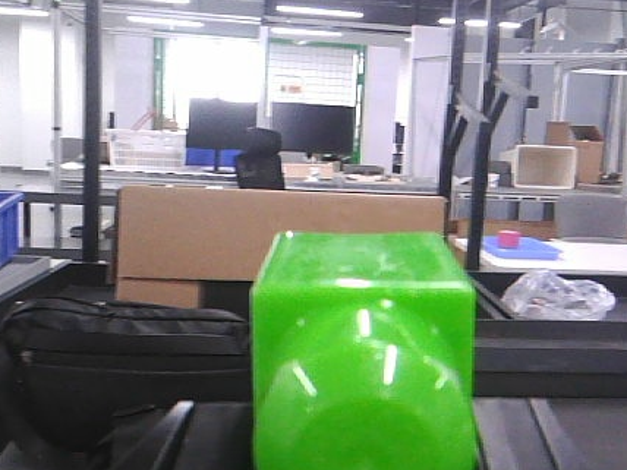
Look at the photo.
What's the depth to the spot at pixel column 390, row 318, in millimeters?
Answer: 94 mm
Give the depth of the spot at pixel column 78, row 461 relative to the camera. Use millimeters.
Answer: 803 mm
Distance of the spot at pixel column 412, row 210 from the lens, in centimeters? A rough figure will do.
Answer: 100 cm
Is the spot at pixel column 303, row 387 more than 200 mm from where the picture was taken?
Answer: No
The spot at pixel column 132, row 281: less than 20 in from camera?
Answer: No
